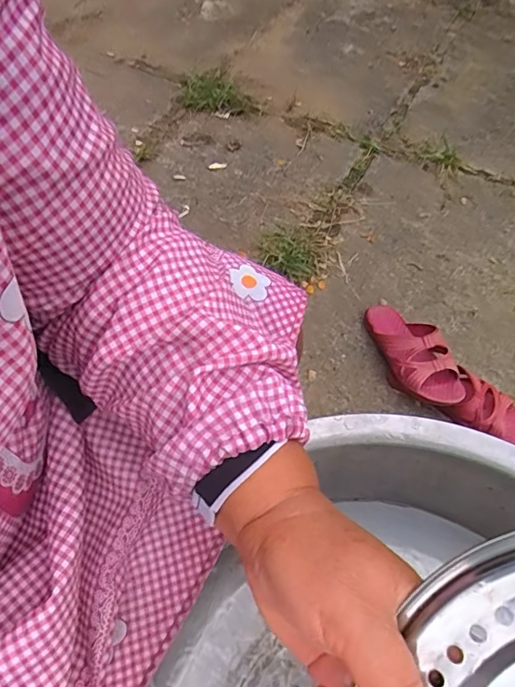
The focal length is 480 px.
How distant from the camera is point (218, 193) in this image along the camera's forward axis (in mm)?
1175

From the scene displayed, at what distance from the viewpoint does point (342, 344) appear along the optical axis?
36.33 inches

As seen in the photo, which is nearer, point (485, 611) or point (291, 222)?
point (485, 611)

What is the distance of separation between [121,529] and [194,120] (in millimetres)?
1255

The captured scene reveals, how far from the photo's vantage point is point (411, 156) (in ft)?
4.117

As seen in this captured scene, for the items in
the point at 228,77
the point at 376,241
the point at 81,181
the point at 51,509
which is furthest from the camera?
the point at 228,77

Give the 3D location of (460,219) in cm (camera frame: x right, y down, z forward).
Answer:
(46.8, -28.5, 111.0)

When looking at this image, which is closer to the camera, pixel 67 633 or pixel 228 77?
pixel 67 633

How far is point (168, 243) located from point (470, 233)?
96.2cm

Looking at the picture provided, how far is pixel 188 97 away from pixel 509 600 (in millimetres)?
1531

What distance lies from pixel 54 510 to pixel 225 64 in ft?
5.195

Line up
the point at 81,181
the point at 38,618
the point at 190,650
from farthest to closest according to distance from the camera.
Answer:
1. the point at 190,650
2. the point at 38,618
3. the point at 81,181

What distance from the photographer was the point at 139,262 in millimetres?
288

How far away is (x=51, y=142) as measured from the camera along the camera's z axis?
0.213 meters

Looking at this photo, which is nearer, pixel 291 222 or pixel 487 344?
pixel 487 344

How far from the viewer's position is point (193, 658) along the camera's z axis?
0.453 m

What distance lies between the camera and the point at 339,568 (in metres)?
0.197

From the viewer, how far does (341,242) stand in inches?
42.10

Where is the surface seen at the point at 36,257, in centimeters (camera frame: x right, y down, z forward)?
(-11.3, -4.4, 24.6)

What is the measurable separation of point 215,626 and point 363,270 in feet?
2.522

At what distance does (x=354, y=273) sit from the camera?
1.042m

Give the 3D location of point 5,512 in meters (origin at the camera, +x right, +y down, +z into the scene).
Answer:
(-0.157, 0.106, 0.300)

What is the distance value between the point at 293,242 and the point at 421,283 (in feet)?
0.937
